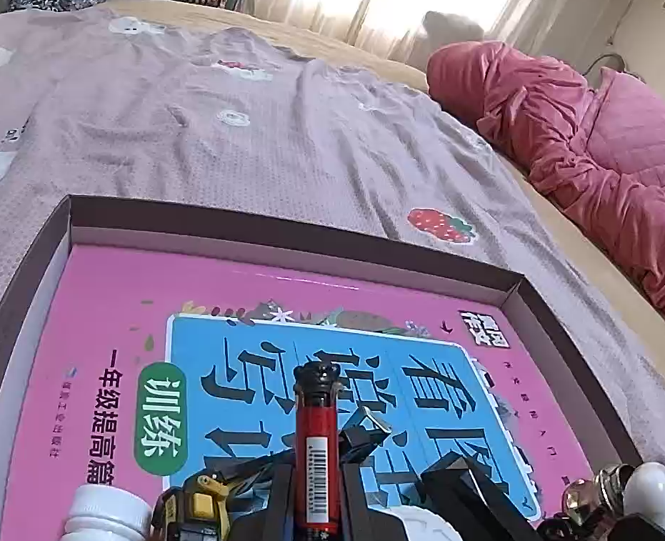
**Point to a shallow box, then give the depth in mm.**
(296, 229), 246 mm

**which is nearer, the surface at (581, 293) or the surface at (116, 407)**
the surface at (116, 407)

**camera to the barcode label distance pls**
approx. 99 mm

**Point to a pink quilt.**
(646, 208)

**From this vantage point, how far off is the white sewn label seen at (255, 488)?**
not in frame

